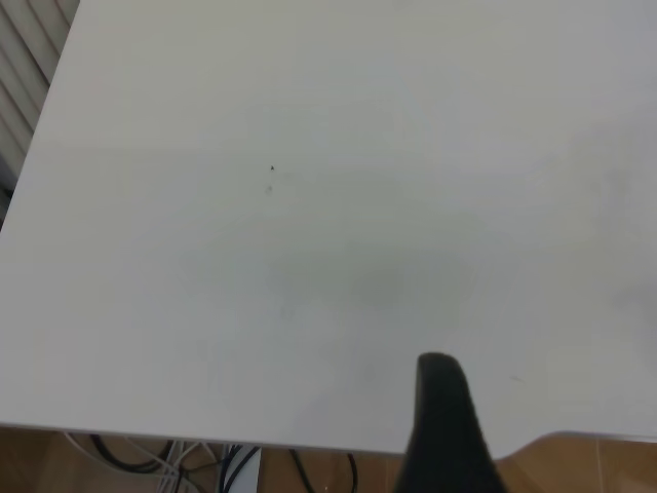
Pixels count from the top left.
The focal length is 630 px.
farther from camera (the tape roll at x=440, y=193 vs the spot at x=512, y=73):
Not in frame.
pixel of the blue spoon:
No blue spoon visible.
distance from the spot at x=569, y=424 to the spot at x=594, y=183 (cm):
21.4
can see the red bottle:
No.
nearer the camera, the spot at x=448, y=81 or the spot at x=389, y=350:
spot at x=389, y=350
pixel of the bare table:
x=308, y=257
